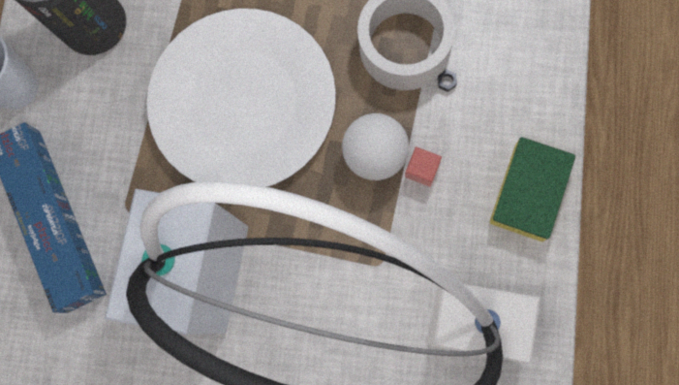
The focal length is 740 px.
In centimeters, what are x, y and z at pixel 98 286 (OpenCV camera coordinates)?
(-24.3, 9.5, 75.6)

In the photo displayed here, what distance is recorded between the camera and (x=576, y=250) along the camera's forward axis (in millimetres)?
745

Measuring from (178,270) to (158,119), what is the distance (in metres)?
0.228

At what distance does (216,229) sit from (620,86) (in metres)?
1.094

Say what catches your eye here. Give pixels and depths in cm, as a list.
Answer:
- nut [451, 77]: 78.0 cm
- sponge [533, 189]: 72.8 cm
- plate [241, 98]: 79.2 cm
- cube [422, 166]: 74.1 cm

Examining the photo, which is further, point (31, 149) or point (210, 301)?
point (31, 149)

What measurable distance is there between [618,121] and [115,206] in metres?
1.051

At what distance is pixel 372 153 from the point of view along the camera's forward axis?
2.331 feet

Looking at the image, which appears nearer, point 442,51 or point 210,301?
point 210,301

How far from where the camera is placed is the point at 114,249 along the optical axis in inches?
30.59

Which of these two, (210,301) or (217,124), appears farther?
(217,124)

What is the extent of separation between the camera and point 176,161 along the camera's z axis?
77.2cm

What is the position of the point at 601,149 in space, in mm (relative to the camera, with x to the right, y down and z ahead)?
(519, -84, 1453)

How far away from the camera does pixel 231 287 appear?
2.431 ft

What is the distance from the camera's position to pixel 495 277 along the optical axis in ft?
2.445

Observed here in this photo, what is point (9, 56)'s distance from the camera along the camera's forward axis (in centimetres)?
73.4

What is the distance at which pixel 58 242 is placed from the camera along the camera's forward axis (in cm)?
74.6

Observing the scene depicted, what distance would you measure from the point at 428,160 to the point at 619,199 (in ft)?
2.724
